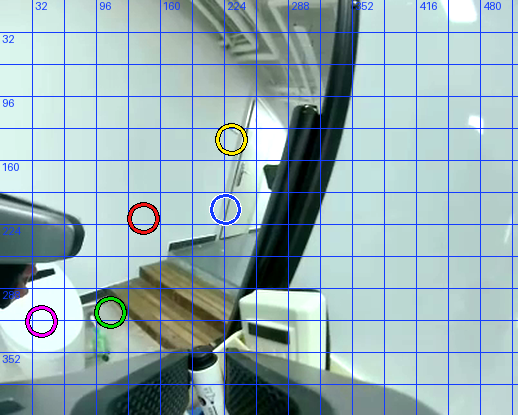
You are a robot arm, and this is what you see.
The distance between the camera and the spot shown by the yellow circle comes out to 2.56 m.
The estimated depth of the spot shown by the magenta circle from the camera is 0.39 m.
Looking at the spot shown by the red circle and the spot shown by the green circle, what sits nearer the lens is the spot shown by the green circle.
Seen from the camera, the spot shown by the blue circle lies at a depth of 2.82 m.
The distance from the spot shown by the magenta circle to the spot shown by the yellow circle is 2.59 m.
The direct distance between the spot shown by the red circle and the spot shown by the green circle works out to 0.88 m.
